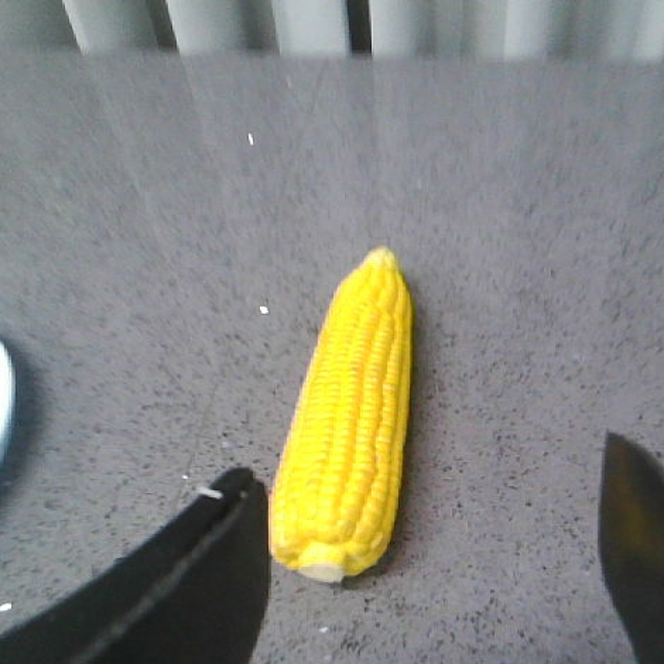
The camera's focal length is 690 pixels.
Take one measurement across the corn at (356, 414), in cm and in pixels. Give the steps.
Actual span ≈ 4.7 cm
Opposite edges: (299, 402), (406, 426)
Apparent span = √((406 - 299)² + (426 - 402)²) = 110 px
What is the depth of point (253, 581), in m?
0.106
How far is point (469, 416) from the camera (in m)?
0.341
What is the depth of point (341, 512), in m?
0.257
